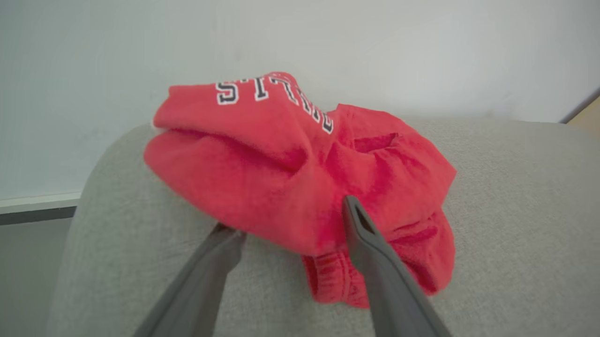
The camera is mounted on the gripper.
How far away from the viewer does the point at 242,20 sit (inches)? Estimated at 10.6 in.
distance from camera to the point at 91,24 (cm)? I'd say 23.3 cm.
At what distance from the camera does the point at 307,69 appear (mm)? 339 mm from the camera.
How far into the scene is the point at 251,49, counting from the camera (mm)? Maybe 298 mm.
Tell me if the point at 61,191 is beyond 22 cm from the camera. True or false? true
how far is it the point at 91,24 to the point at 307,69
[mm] My estimate is 261 mm.
